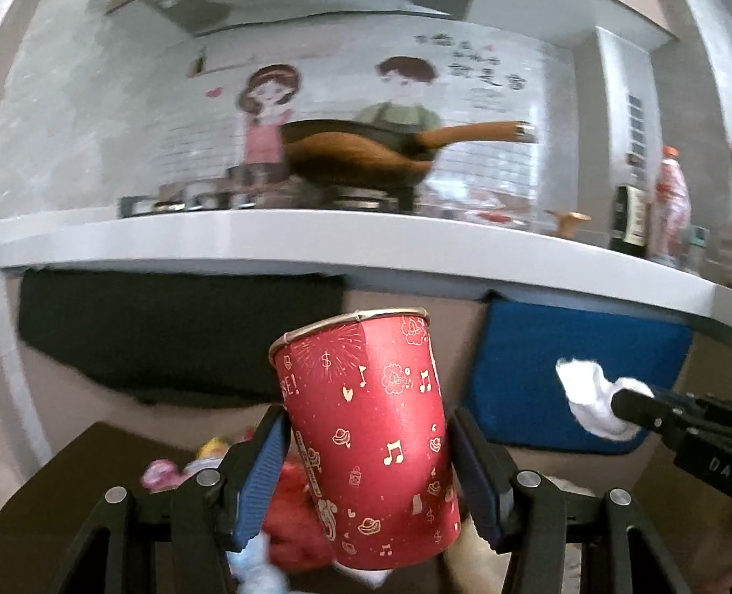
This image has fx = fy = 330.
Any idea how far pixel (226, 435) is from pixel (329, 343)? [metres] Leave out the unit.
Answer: 0.407
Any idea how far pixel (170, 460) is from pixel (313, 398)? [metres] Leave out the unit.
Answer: 0.452
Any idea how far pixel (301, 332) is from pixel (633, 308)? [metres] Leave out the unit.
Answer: 0.439
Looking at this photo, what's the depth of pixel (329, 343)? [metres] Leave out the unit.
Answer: 0.096
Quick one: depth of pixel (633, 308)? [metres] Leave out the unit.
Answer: 0.333
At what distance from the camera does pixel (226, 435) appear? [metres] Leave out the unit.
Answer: 0.410
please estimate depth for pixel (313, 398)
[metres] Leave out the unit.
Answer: 0.096
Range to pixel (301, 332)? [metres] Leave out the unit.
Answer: 0.099
